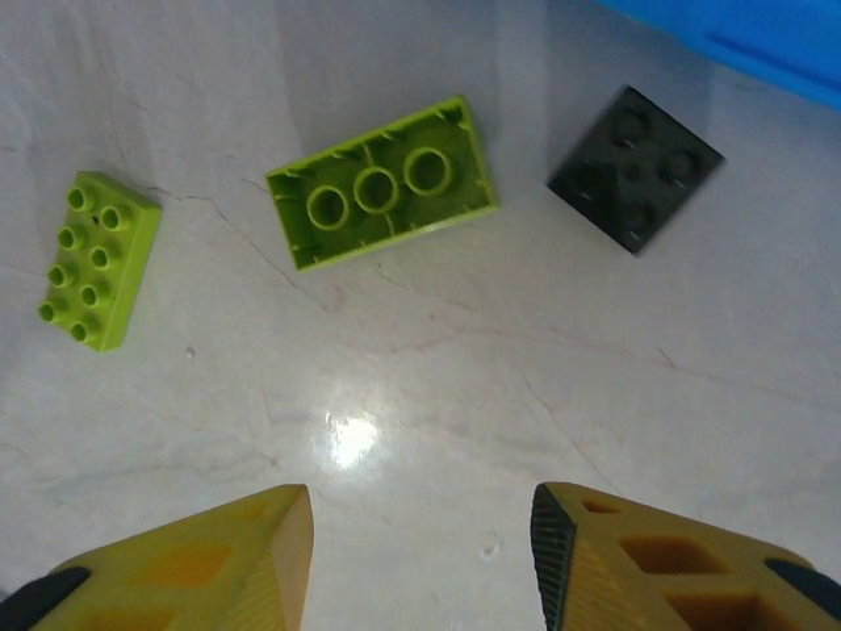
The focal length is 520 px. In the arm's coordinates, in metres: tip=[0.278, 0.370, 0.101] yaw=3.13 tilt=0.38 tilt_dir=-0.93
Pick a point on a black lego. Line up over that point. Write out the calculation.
Black lego: pixel (634, 166)
Spot straight below the gripper: (481, 382)
Gap right in the picture ≈ 0.042 m
Gap up in the picture ≈ 0.066 m
Picture right, in the arm's axes = (cos(yaw), sin(yaw)) = (cos(3.13), sin(3.13)) = (-1.000, 0.012)
Picture up, in the arm's axes = (-sin(yaw), cos(yaw)) = (-0.012, -1.000)
Move = gap right · picture right + gap up · picture up = 0.042 · (-1.000, 0.012) + 0.066 · (-0.012, -1.000) = (-0.043, -0.065) m
New position = tip + move = (0.278, 0.370) + (-0.043, -0.065) = (0.235, 0.305) m
Length of the move = √((-0.043)² + (-0.065)²) = 0.078 m
Lined up to begin with (within 0.02 m)? 0.078 ≥ 0.02, so no
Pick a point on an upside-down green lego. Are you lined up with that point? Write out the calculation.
Upside-down green lego: pixel (383, 184)
Spot straight below the gripper: (481, 382)
Gap right in the picture ≈ -0.028 m
Gap up in the picture ≈ 0.065 m
Picture right, in the arm's axes = (cos(yaw), sin(yaw)) = (cos(3.13), sin(3.13)) = (-1.000, 0.012)
Picture up, in the arm's axes = (-sin(yaw), cos(yaw)) = (-0.012, -1.000)
Move = gap right · picture right + gap up · picture up = -0.028 · (-1.000, 0.012) + 0.065 · (-0.012, -1.000) = (0.027, -0.065) m
New position = tip + move = (0.278, 0.370) + (0.027, -0.065) = (0.305, 0.305) m
Length of the move = √(0.027² + (-0.065)²) = 0.070 m
Lined up (within 0.02 m)? 0.070 ≥ 0.02, so no
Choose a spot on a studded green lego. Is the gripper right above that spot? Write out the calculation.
Studded green lego: pixel (99, 260)
Spot straight below the gripper: (481, 382)
Gap right in the picture ≈ -0.141 m
Gap up in the picture ≈ 0.042 m
Picture right, in the arm's axes = (cos(yaw), sin(yaw)) = (cos(3.13), sin(3.13)) = (-1.000, 0.012)
Picture up, in the arm's axes = (-sin(yaw), cos(yaw)) = (-0.012, -1.000)
Move = gap right · picture right + gap up · picture up = -0.141 · (-1.000, 0.012) + 0.042 · (-0.012, -1.000) = (0.140, -0.044) m
New position = tip + move = (0.278, 0.370) + (0.140, -0.044) = (0.418, 0.326) m
Length of the move = √(0.140² + (-0.044)²) = 0.147 m
Lined up (within 0.02 m)? 0.147 ≥ 0.02, so no
